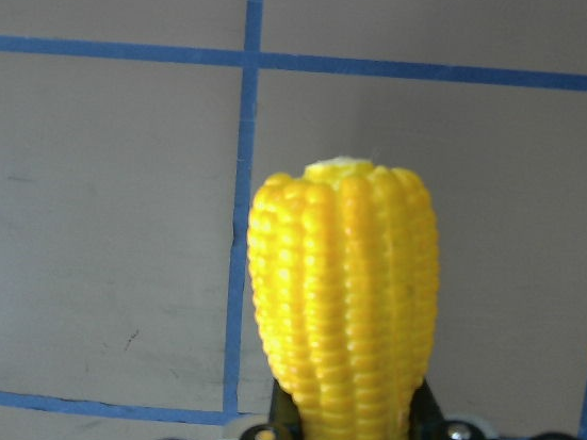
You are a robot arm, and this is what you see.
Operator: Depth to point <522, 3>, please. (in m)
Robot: It's 0.289 metres away.
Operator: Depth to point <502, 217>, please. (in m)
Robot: It's 0.309 metres away.
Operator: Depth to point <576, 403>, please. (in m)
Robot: It's 0.324 metres away.
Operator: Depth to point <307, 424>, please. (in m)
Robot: It's 0.128 metres away.
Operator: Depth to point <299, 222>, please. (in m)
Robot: It's 0.115 metres away.
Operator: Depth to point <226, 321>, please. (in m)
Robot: It's 0.331 metres away.
